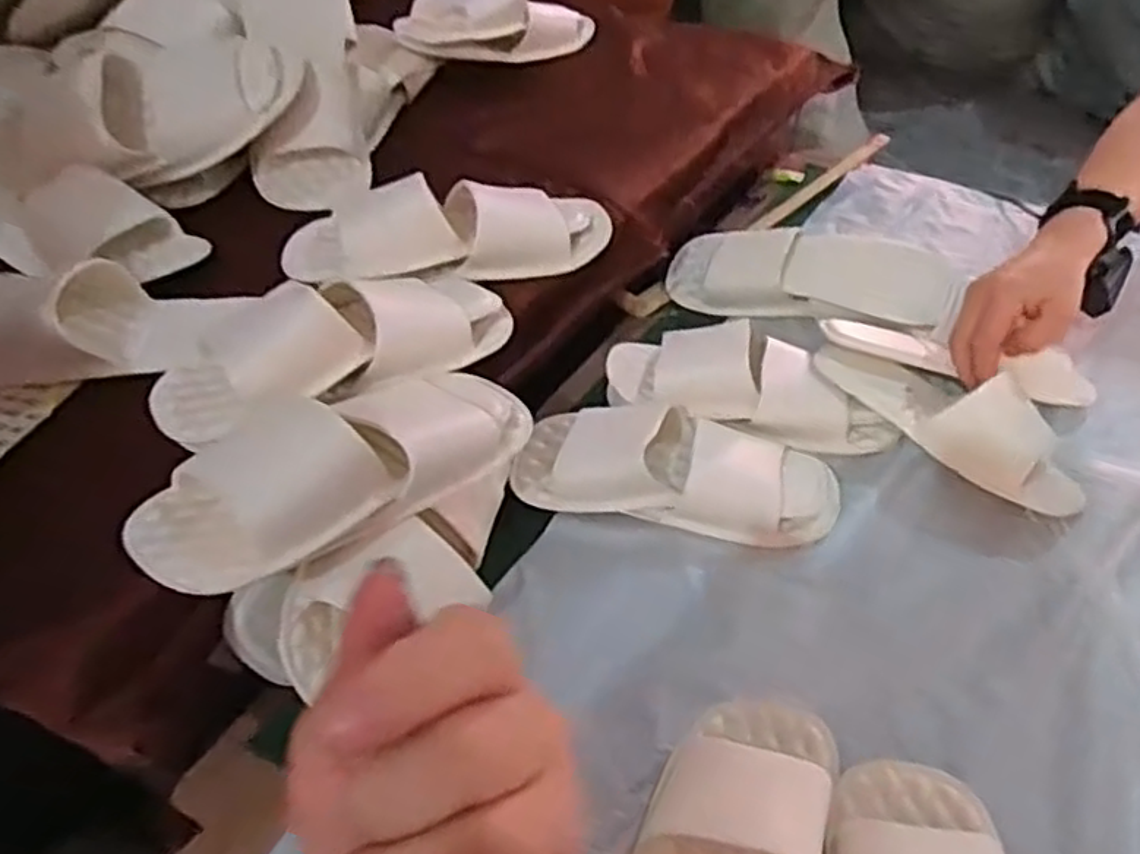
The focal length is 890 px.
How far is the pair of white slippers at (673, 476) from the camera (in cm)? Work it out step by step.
Edge pixels: (516, 455), (839, 511)
Real size ≈ 24.2 cm
Apparent size = √((839 − 516)² + (511 − 455)²) = 328 px
Distance from the camera = focal length × real size / apparent size = 890 × 24.2 / 328 = 65.7 cm
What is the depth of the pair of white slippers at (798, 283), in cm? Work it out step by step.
Edge pixels: (669, 262), (963, 293)
Real size ≈ 27.5 cm
Apparent size = √((963 − 669)² + (293 − 262)²) = 296 px
Distance from the camera = focal length × real size / apparent size = 890 × 27.5 / 296 = 82.7 cm
